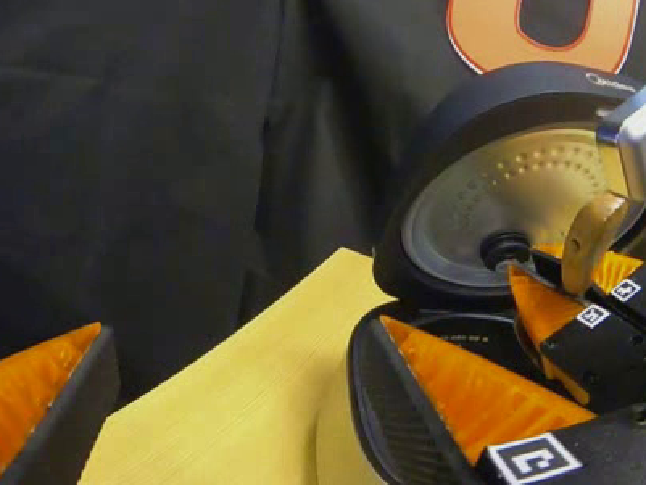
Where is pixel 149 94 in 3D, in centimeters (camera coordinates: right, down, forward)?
(-27.5, -26.0, 74.6)

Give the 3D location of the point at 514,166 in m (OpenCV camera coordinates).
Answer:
(0.126, -0.050, 0.317)

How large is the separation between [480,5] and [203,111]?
48.5cm

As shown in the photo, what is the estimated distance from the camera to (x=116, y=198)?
0.810m

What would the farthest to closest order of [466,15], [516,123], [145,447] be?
1. [466,15]
2. [145,447]
3. [516,123]

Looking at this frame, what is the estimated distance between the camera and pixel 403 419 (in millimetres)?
120

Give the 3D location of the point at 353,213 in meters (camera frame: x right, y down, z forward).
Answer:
(0.052, -0.054, 0.868)

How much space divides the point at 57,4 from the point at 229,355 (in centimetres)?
60.5

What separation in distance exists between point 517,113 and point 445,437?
213mm

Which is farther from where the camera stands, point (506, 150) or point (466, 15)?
point (466, 15)

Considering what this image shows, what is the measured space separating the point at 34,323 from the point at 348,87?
746 mm

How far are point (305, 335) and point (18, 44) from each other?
2.007ft

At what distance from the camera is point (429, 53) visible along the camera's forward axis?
69.7 cm

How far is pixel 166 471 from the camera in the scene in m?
0.359

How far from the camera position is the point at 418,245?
0.384m

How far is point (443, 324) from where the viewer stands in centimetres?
42.8

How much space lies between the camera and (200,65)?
0.766 m

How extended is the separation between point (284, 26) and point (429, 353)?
0.815 metres

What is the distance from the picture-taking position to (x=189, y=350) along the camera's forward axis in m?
1.063

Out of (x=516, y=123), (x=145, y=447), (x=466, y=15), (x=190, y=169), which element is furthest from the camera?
(x=190, y=169)

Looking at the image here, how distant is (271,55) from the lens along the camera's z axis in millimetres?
828

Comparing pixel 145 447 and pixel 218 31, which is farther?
pixel 218 31

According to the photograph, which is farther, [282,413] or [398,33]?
[398,33]
